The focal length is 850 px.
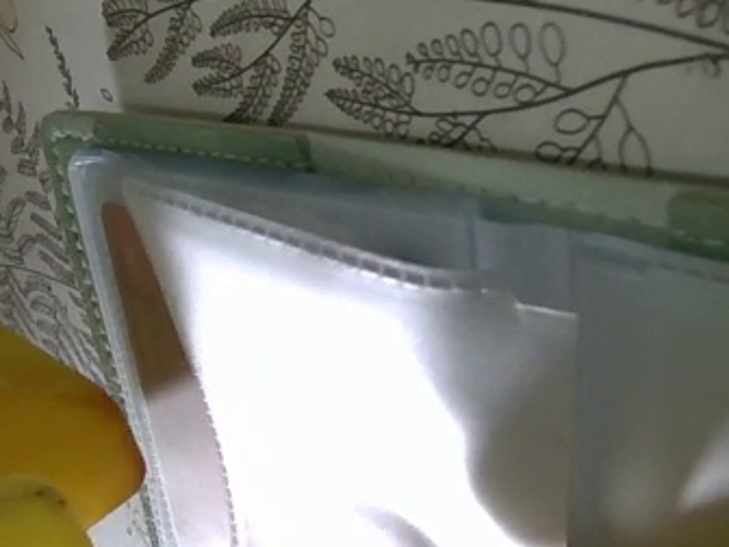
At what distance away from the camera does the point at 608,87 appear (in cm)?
6.7

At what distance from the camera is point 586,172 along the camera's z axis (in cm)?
6.9

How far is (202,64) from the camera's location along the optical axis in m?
0.109

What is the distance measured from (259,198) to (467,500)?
1.63 inches

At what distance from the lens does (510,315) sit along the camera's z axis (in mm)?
79

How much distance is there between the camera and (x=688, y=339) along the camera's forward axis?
67 millimetres

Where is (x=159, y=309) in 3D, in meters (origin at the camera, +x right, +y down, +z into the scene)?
(-0.031, 0.006, 0.129)

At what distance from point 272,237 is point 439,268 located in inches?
0.92

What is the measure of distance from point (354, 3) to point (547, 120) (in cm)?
2.5

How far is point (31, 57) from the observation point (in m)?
0.146

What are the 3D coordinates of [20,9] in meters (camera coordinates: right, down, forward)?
(-0.057, -0.043, 0.144)

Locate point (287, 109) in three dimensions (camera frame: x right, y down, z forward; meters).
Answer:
(-0.009, -0.019, 0.099)

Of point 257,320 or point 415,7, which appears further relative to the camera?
point 257,320

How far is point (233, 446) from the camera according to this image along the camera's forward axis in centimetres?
12.4

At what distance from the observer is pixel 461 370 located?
0.278 ft

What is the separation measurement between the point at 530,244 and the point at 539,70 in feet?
0.049

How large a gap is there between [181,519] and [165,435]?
1.9cm

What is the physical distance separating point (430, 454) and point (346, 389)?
1.3cm

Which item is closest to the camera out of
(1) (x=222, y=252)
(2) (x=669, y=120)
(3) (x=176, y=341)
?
(2) (x=669, y=120)

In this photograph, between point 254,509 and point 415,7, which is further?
point 254,509

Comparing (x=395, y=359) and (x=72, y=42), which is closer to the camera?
(x=395, y=359)

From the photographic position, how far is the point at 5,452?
0.381 feet

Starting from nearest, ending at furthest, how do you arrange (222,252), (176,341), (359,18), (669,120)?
(669,120) → (359,18) → (222,252) → (176,341)
